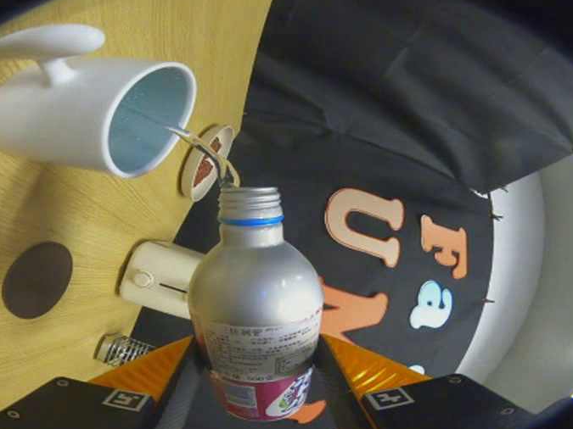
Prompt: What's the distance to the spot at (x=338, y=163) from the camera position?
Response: About 36.6 inches

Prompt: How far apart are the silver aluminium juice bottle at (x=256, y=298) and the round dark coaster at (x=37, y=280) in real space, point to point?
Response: About 9.6 inches

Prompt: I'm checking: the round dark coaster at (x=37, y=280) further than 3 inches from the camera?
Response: Yes

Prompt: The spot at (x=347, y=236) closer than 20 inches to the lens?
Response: No

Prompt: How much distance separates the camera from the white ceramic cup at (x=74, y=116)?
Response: About 3.5 inches

